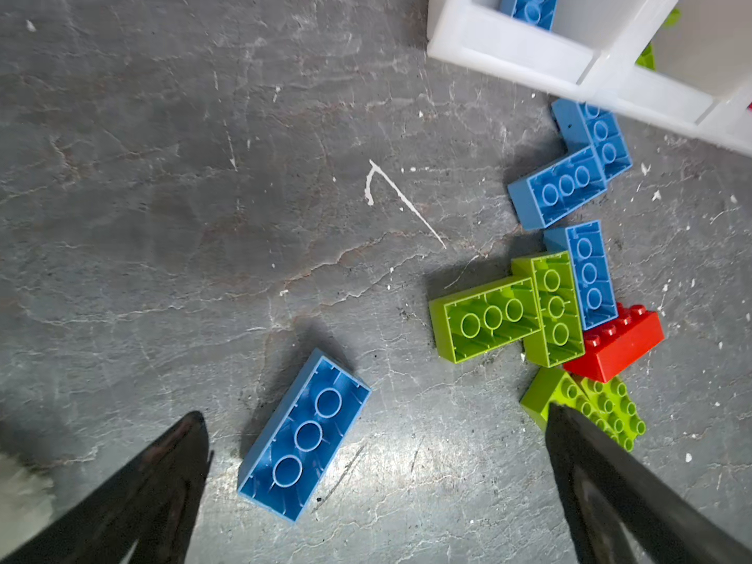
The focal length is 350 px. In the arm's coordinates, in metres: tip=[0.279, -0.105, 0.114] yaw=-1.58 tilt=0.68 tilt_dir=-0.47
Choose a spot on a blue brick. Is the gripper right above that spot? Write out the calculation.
Blue brick: at (291, 454)
Going straight down, the gripper lands at: (320, 368)
Offset right in the picture ≈ -0.013 m
Offset up in the picture ≈ -0.035 m
Picture right, in the arm's axes = (cos(yaw), sin(yaw)) = (cos(-1.58), sin(-1.58)) = (-0.009, -1.000)
Picture up, in the arm's axes = (-sin(yaw), cos(yaw)) = (1.000, -0.009)
Move = offset right × picture right + offset up × picture up = -0.013 × (-0.009, -1.000) + (-0.035) × (1.000, -0.009) = (-0.035, 0.013) m
Goal = tip + move = (0.279, -0.105) + (-0.035, 0.013) = (0.244, -0.092) m
Length of the move = √((-0.035)² + 0.013²) = 0.037 m
Lined up (within 0.02 m)? 0.037 ≥ 0.02, so no
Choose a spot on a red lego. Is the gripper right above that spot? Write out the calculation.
Red lego: at (629, 336)
Going straight down, the gripper lands at: (320, 368)
Offset right in the picture ≈ 0.199 m
Offset up in the picture ≈ 0.007 m
Picture right, in the arm's axes = (cos(yaw), sin(yaw)) = (cos(-1.58), sin(-1.58)) = (-0.009, -1.000)
Picture up, in the arm's axes = (-sin(yaw), cos(yaw)) = (1.000, -0.009)
Move = offset right × picture right + offset up × picture up = 0.199 × (-0.009, -1.000) + 0.007 × (1.000, -0.009) = (0.005, -0.199) m
Goal = tip + move = (0.279, -0.105) + (0.005, -0.199) = (0.284, -0.304) m
Length of the move = √(0.005² + (-0.199)²) = 0.199 m
Lined up (within 0.02 m)? 0.199 ≥ 0.02, so no
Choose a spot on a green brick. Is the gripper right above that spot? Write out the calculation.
Green brick: at (486, 317)
Going straight down, the gripper lands at: (320, 368)
Offset right in the picture ≈ 0.101 m
Offset up in the picture ≈ 0.021 m
Picture right, in the arm's axes = (cos(yaw), sin(yaw)) = (cos(-1.58), sin(-1.58)) = (-0.009, -1.000)
Picture up, in the arm's axes = (-sin(yaw), cos(yaw)) = (1.000, -0.009)
Move = offset right × picture right + offset up × picture up = 0.101 × (-0.009, -1.000) + 0.021 × (1.000, -0.009) = (0.020, -0.101) m
Goal = tip + move = (0.279, -0.105) + (0.020, -0.101) = (0.299, -0.206) m
Length of the move = √(0.020² + (-0.101)²) = 0.103 m
Lined up (within 0.02 m)? 0.103 ≥ 0.02, so no
